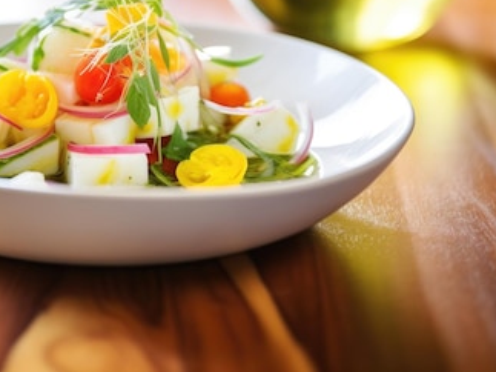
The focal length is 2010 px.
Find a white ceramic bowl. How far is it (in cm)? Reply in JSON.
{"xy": [95, 219], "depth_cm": 64.9}
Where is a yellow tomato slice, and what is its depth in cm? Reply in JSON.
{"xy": [212, 166], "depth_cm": 72.5}
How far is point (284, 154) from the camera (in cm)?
76.7
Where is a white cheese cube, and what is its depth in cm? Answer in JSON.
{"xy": [106, 169], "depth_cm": 70.3}
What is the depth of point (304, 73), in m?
0.856
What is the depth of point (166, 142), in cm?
74.9
